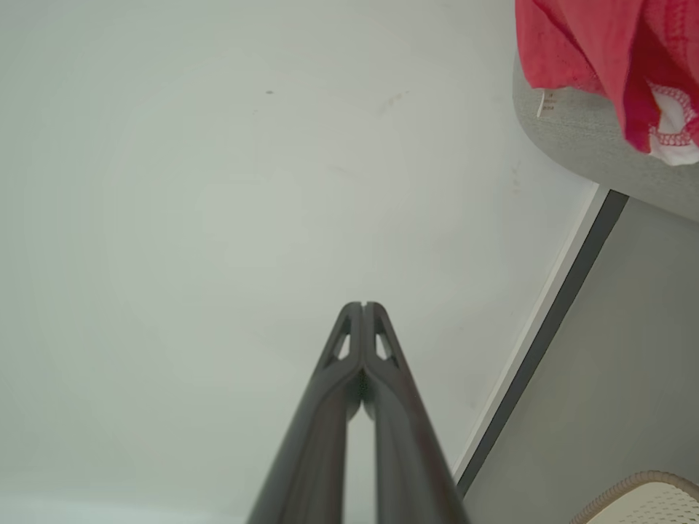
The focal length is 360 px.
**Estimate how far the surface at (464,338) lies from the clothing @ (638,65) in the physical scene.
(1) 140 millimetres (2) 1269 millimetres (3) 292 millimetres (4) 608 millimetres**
(4) 608 millimetres

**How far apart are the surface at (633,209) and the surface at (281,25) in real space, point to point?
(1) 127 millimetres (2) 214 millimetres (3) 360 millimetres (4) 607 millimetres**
(4) 607 millimetres

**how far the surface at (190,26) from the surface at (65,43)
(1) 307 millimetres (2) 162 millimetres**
(2) 162 millimetres

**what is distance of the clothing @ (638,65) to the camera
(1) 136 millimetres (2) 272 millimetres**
(1) 136 millimetres

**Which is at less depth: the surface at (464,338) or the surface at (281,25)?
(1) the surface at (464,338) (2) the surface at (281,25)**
(2) the surface at (281,25)

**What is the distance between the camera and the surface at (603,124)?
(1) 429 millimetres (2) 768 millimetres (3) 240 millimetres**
(3) 240 millimetres

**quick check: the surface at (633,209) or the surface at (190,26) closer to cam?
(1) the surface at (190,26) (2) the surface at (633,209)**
(1) the surface at (190,26)

